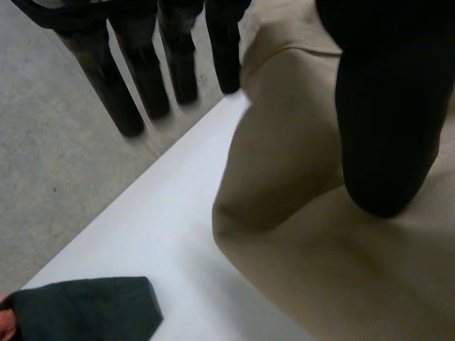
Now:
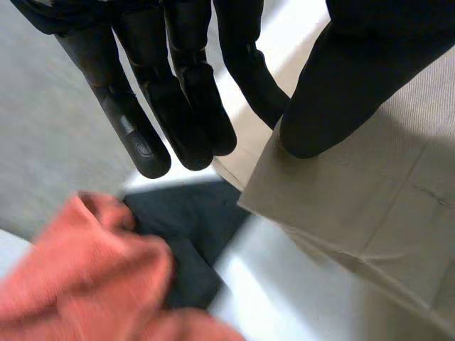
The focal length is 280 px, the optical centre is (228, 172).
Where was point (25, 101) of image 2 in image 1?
out of view
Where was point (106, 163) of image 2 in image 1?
[21, 246]
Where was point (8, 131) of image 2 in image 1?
out of view
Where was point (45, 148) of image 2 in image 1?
out of view
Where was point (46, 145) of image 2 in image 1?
out of view
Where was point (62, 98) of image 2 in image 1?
out of view
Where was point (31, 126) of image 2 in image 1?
out of view
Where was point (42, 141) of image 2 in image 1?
out of view
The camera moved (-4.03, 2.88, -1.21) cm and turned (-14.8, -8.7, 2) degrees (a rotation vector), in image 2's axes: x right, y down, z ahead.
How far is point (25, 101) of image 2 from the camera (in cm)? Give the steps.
In image 1: out of view, so can't triangulate
Depth by eye: about 53.8 cm
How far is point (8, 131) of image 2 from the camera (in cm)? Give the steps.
In image 1: out of view, so can't triangulate
Depth by eye: about 54.2 cm
